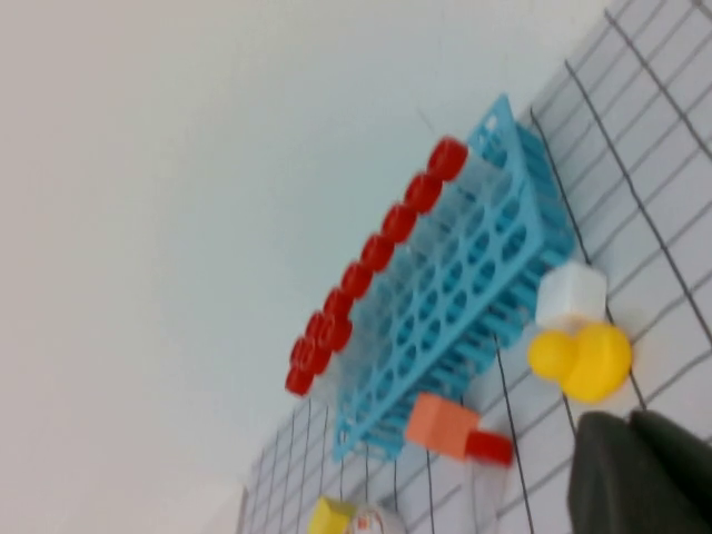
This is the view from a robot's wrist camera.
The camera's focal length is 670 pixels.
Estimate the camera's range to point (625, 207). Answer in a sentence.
Point (625, 207) appears at a camera distance of 419 mm.
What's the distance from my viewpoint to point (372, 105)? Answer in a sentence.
From where the picture was taken, point (372, 105) is about 610 mm away.
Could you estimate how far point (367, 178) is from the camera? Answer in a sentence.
The photo places point (367, 178) at a depth of 658 mm.
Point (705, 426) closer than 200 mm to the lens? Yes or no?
no
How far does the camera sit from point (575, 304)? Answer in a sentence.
Point (575, 304) is at a depth of 386 mm.
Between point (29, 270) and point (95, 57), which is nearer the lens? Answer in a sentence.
In the depth comparison of point (95, 57) and point (29, 270), the closer one is point (95, 57).
